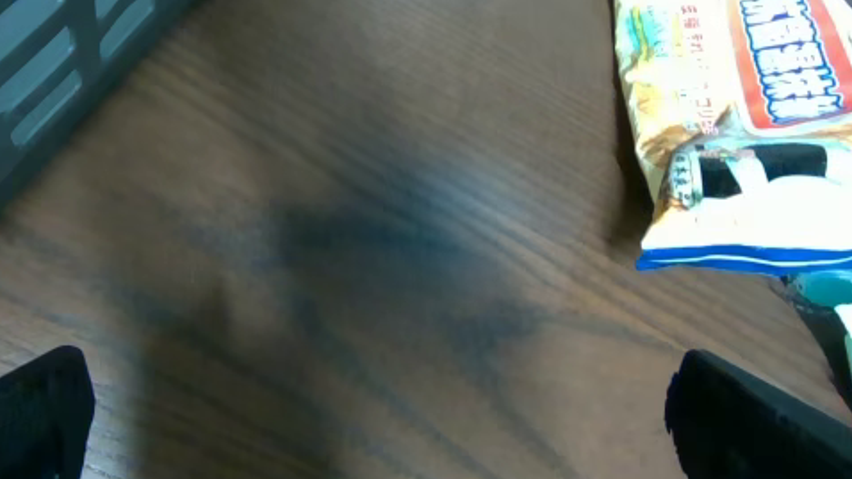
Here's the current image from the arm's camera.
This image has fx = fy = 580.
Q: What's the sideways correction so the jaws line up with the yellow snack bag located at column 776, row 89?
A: 6.6 inches to the right
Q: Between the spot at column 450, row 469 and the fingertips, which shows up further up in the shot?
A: the fingertips
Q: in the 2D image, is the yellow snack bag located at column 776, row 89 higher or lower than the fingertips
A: higher
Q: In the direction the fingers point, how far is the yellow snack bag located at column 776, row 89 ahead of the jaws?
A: around 6.6 inches
